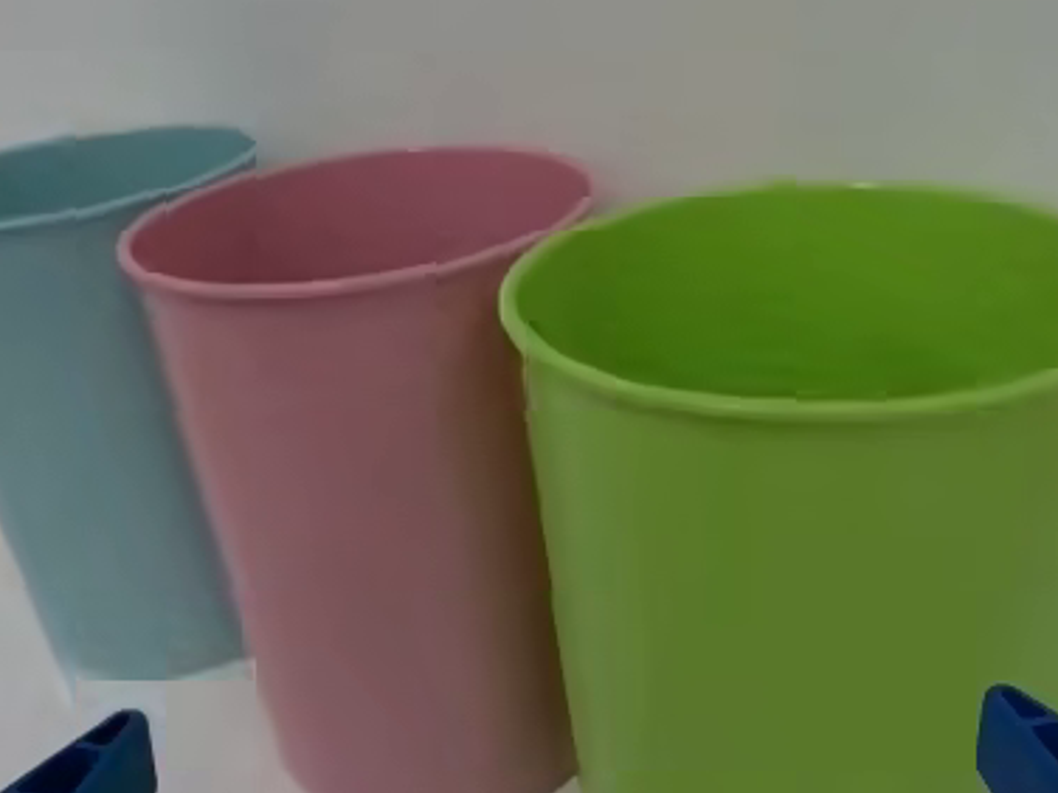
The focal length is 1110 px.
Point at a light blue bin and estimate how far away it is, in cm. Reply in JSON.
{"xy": [21, 293], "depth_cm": 42.0}
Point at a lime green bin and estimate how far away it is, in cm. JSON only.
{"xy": [794, 513], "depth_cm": 23.4}
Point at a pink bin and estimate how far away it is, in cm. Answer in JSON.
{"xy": [347, 395], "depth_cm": 32.8}
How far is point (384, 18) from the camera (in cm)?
46.3
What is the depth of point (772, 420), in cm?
22.2
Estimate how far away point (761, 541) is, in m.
0.241
